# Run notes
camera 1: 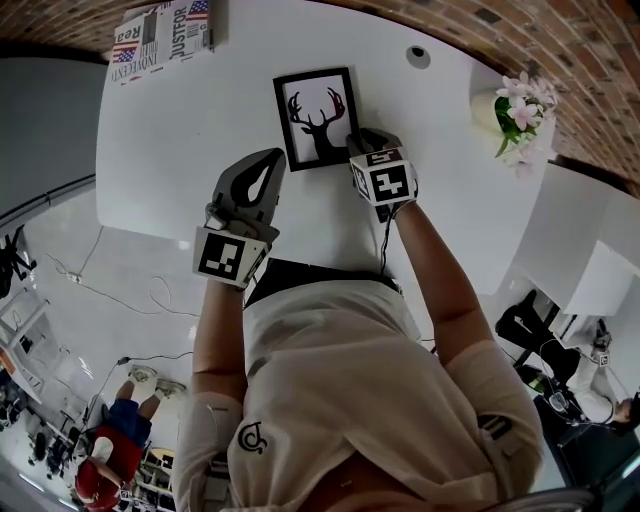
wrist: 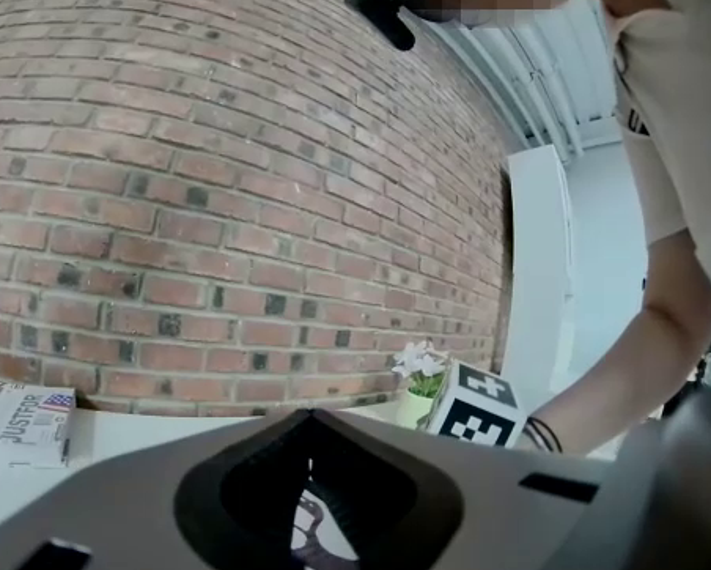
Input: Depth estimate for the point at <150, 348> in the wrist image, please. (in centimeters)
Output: 29.9 cm.
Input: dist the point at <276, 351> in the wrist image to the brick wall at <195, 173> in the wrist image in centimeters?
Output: 38.1 cm.
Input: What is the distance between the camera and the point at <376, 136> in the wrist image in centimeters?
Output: 62.6 cm.
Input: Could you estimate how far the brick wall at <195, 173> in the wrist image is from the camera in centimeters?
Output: 34.6 cm.
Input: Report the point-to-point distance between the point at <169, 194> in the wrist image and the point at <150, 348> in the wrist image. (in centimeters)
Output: 27.6 cm.
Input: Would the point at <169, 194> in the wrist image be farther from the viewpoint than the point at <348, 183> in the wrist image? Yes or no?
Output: No.
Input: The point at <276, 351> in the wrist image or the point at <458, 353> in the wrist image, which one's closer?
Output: The point at <276, 351> in the wrist image.
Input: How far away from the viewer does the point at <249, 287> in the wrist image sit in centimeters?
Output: 41.5 cm.
